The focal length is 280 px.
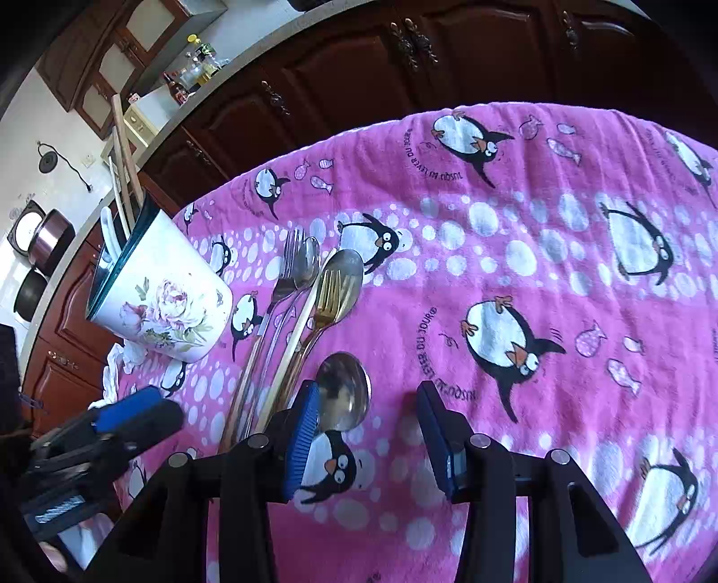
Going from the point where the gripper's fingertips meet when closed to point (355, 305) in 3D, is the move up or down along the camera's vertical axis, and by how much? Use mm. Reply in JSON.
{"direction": "up", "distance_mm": 45}

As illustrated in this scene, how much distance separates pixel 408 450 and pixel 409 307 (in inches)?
2.98

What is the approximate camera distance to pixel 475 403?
11.2 cm

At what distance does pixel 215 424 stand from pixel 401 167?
229 millimetres

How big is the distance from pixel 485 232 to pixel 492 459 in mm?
131

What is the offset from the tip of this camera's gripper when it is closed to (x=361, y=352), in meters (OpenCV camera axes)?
(-0.001, -0.018, 0.022)

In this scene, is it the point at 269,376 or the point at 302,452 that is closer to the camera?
the point at 302,452

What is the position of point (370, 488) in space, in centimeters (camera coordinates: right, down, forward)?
(0.4, 7.9, 11.1)

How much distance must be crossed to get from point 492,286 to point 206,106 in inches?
39.07

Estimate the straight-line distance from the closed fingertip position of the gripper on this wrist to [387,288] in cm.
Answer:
6.7

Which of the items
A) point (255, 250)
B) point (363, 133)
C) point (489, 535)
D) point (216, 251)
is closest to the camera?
point (489, 535)

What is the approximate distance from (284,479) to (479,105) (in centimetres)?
23.6

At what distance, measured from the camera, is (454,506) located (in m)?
0.09

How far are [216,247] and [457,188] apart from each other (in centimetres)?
27.0

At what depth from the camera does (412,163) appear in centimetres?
16.9

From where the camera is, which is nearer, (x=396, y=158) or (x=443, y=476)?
(x=443, y=476)

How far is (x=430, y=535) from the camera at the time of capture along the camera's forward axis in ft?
0.29

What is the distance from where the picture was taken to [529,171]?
0.430 feet

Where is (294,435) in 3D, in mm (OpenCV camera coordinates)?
(-22, 38, 83)

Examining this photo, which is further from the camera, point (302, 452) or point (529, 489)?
point (302, 452)

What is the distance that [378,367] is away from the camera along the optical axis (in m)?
0.14

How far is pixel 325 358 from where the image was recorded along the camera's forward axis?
0.525 feet

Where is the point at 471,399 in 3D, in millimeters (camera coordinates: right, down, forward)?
(49, 36, 114)

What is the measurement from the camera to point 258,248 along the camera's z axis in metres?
0.25

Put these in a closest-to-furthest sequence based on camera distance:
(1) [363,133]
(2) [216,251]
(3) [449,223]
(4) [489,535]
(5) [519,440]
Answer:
(4) [489,535], (5) [519,440], (3) [449,223], (1) [363,133], (2) [216,251]

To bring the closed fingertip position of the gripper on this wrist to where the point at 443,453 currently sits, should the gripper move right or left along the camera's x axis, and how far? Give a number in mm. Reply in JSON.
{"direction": "right", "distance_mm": 24}

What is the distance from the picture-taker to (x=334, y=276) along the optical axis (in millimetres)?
178
